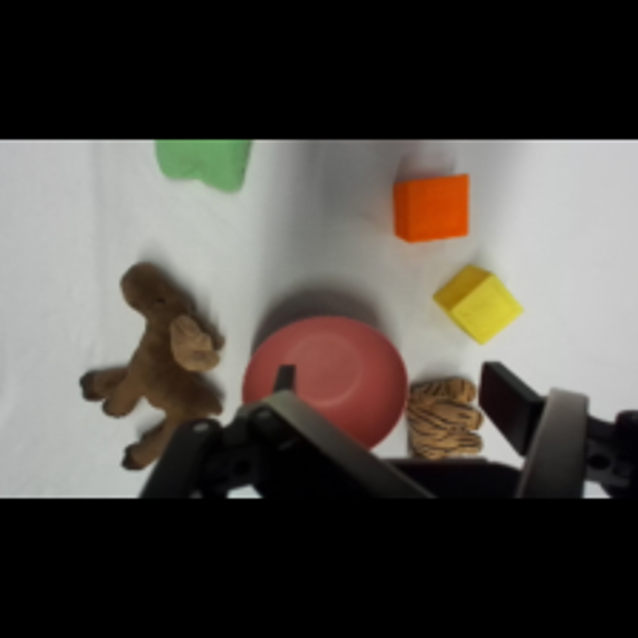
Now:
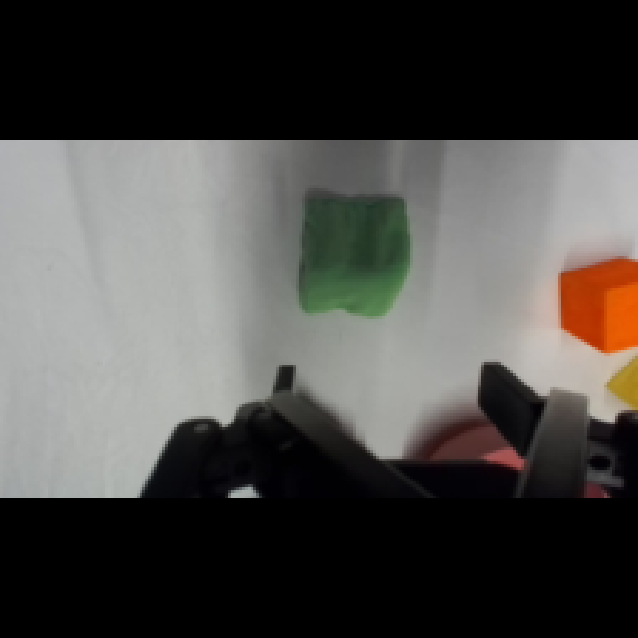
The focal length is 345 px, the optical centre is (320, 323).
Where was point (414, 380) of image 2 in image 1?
[265, 265]
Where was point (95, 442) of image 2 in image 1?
out of view
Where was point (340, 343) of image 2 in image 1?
[198, 217]
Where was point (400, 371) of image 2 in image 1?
[253, 254]
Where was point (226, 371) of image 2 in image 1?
[88, 229]
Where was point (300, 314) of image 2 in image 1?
[162, 182]
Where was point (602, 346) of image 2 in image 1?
[408, 235]
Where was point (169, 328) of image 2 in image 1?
[34, 175]
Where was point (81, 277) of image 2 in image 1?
out of view
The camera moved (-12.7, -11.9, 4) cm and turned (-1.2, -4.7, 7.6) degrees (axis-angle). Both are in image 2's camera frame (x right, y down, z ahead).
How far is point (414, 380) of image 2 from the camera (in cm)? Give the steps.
In image 1: (265, 265)
Lens distortion: small
Corrected for the turn = (265, 265) rotated by (1.2, 4.7, -7.6) degrees = (286, 264)
Shift in x = 286 - 414 = -128 px
Pixels from centre = 286 - 320 = -34 px
Depth = (focal length * move right - pixels from centre * move ahead) / shift = (345 * (-12.7) - (-34) * 4) / (-128) = (-4381.5 - (-136)) / (-128) = -4245.5 / (-128) = 33.2 cm
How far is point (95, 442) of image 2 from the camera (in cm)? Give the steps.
In image 1: out of view, so can't triangulate
Depth ~ 34.7 cm
